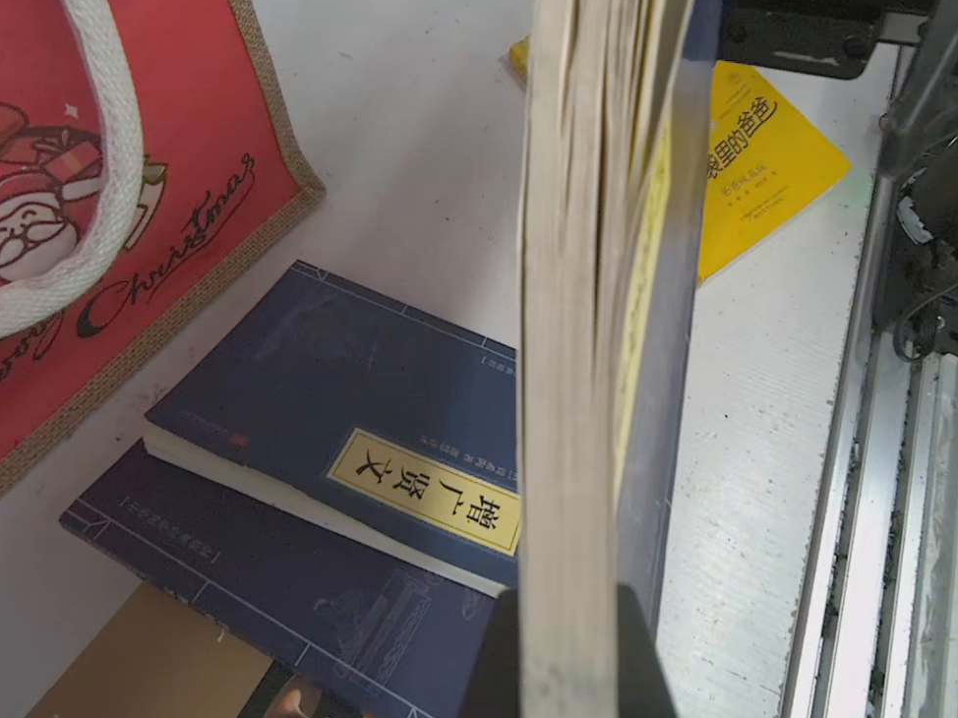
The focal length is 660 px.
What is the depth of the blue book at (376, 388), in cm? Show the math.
Actual size ≈ 12.1 cm
Edges: (320, 524), (411, 307)
Size in pixels = √((411 − 320)² + (524 − 307)²) = 235 px
Distance from the camera = focal length × actual size / size in pixels = 660 × 12.1 / 235 = 34.0 cm
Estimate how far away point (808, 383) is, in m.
0.423
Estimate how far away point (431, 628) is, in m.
0.296
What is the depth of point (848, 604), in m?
0.363
